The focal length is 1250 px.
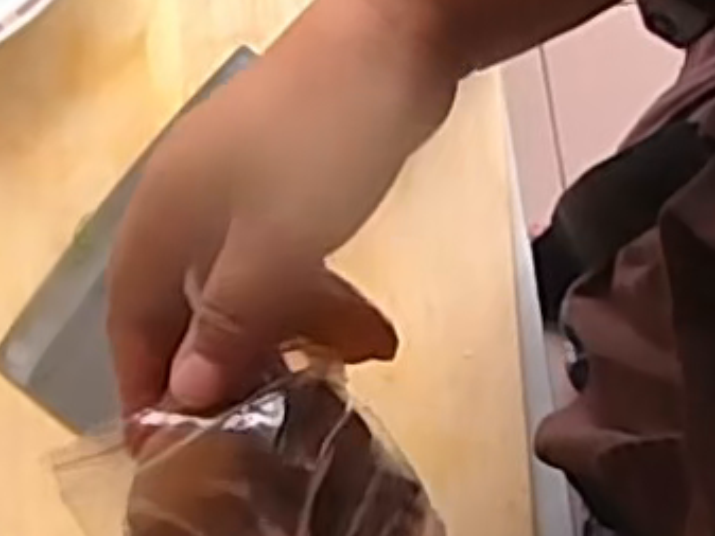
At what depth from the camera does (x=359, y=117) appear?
0.334m

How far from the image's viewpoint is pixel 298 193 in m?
0.338

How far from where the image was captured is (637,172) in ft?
1.487

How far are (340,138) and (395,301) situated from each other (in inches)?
8.66

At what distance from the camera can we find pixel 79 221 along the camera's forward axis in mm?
554

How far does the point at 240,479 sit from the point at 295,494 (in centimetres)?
1.7

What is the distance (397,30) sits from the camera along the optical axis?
0.331 metres

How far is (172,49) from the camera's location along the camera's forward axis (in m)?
0.569

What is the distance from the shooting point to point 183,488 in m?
0.359

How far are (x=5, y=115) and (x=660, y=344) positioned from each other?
0.311 m

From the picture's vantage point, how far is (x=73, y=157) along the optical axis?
1.832 feet

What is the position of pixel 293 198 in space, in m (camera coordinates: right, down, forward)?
(-0.017, -0.019, 0.338)

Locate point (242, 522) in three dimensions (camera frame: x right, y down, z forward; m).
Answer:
(-0.033, 0.073, 0.363)

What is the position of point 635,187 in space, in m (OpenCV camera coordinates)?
(0.101, -0.030, 0.455)

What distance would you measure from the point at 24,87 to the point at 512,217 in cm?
23.1

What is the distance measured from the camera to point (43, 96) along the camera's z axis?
571 mm
